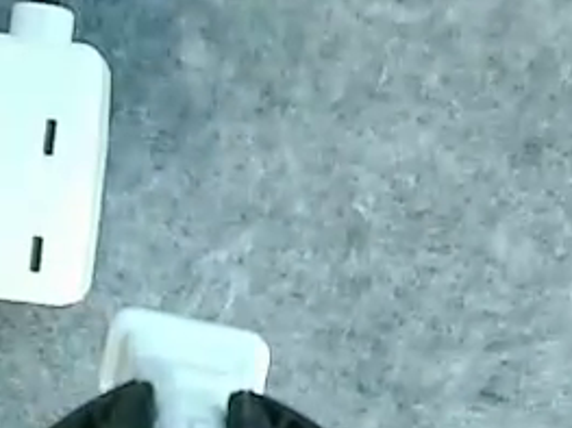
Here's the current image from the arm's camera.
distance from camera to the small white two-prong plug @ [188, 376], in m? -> About 0.139 meters.
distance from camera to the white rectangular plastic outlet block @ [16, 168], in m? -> About 0.185 meters.
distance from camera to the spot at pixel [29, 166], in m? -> About 0.185 meters.
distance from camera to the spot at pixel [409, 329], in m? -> About 0.210 meters.
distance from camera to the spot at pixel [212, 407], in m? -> About 0.136 meters.
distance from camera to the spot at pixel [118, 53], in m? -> About 0.205 meters.
